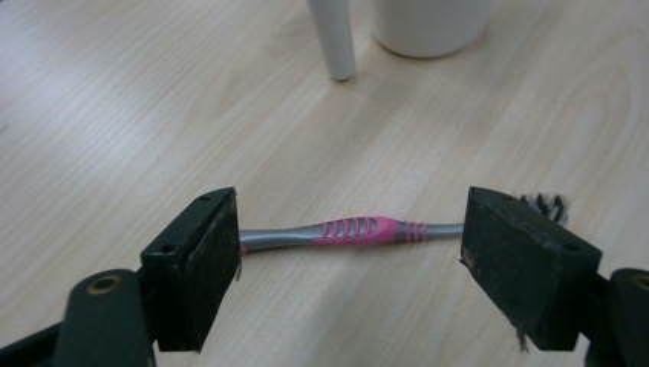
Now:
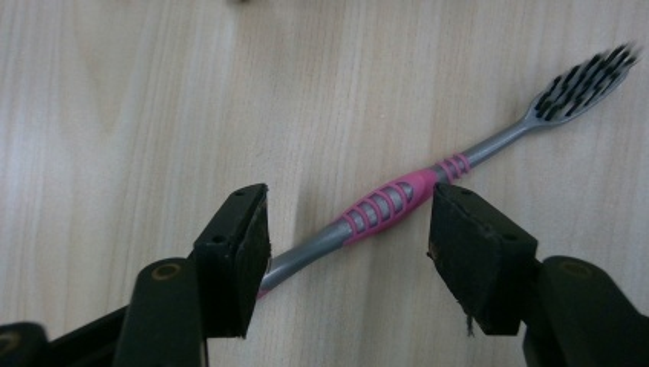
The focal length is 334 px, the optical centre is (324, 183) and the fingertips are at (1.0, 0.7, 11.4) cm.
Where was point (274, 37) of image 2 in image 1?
[345, 107]
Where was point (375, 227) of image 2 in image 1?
[341, 239]
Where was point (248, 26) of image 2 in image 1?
[334, 95]
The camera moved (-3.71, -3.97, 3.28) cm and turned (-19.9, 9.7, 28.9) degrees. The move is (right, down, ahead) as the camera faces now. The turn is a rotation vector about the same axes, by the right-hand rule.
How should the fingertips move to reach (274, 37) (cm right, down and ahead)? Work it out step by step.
In image 1: (345, 107)
Lens distortion: small
Without the rotation = (345, 107) rotated by (19.9, -9.7, -28.9) degrees = (210, -14)
Disparity in x = 210 - 274 = -64 px
Pixels from centre = 210 - 324 = -114 px
Depth = (focal length · move right - pixels from centre · move ahead) / disparity = (334 · (-3.71) - (-114) · 3.28) / (-64) = (-1239.14 - (-373.92)) / (-64) = -865.22 / (-64) = 13.5 cm
Right of the camera = (x - centre x) · depth / focal length = (274 - 324) · 13.5 / 334 = -2.0 cm
Down from the camera = (y - centre y) · depth / focal length = (37 - 183) · 13.5 / 334 = -5.9 cm
From the fingertips = (right, down, depth) - fingertips = (-2.0, -5.9, 13.5) - (1.0, 0.7, 11.4) = (-3.0, -6.6, 2.1) cm
Would closing now pinch that exact spot? no
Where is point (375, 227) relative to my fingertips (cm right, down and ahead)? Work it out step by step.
In image 1: (341, 239)
Lens distortion: small
Without the rotation = (341, 239) rotated by (19.9, -9.7, -28.9) degrees = (282, 125)
Disparity in y = 125 - 227 = -102 px
Pixels from centre = 125 - 183 = -58 px
Depth = (focal length · move down - pixels from centre · move ahead) / disparity = (334 · (-3.97) - (-58) · 3.28) / (-102) = (-1325.98 - (-190.24)) / (-102) = -1135.74 / (-102) = 11.1 cm
Right of the camera = (x - centre x) · depth / focal length = (375 - 324) · 11.1 / 334 = 1.7 cm
Down from the camera = (y - centre y) · depth / focal length = (227 - 183) · 11.1 / 334 = 1.5 cm
From the fingertips = (right, down, depth) - fingertips = (1.7, 1.5, 11.1) - (1.0, 0.7, 11.4) = (0.7, 0.8, -0.3) cm
Would closing now pinch that exact spot? yes
